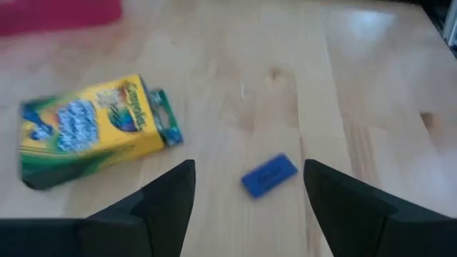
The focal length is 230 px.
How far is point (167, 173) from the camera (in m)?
0.090
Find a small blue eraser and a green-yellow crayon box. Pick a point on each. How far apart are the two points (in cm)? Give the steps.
Small blue eraser: at (278, 168), depth ≈ 20.1 cm
Green-yellow crayon box: at (93, 128), depth ≈ 18.4 cm
Difference across the image ≈ 15.6 cm
Depth difference = 20.1 - 18.4 = 1.7 cm
Total distance = √(difference across the image² + depth difference²) = √(15.6² + 1.7²) = 15.7 cm
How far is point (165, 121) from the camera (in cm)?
22.2
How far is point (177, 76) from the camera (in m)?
0.260
